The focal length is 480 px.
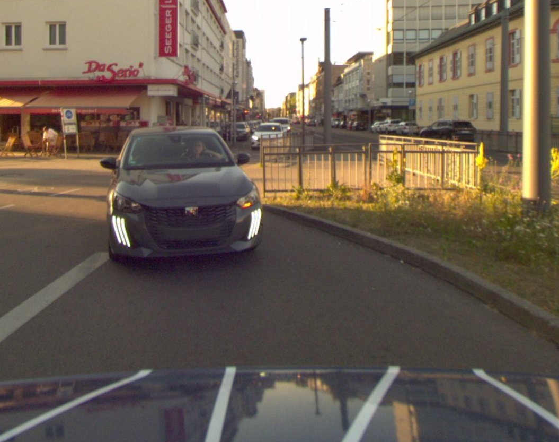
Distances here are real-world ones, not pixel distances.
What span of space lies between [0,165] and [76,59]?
8.57 metres

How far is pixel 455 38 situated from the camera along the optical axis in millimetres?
43126

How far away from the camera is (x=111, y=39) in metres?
22.8

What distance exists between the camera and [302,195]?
29.7 feet

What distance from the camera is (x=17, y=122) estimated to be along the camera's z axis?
1082 inches

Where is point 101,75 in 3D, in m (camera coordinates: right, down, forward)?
(-9.34, -7.39, 23.19)

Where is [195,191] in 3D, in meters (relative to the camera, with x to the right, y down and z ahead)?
(-0.96, -0.33, 5.27)

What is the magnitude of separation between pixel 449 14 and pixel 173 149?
70993 millimetres

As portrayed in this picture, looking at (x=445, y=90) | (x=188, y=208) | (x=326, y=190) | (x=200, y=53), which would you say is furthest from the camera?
(x=445, y=90)

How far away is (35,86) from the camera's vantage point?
884 inches

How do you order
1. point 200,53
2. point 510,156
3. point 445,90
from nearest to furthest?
1. point 510,156
2. point 200,53
3. point 445,90

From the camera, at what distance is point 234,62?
7480cm

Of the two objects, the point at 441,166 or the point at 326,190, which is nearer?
the point at 441,166

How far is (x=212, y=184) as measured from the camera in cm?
550

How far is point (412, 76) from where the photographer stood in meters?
68.6

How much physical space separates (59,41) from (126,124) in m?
5.83

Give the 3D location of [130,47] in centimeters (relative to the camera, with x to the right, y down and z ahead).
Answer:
(-776, -877, 2295)

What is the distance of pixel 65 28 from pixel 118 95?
5.36m

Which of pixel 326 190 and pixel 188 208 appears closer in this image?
pixel 188 208

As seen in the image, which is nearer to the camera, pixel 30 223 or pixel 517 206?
pixel 517 206

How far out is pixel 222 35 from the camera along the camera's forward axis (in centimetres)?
5665

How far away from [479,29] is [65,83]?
32219 millimetres

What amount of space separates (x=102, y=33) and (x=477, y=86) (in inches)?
1216
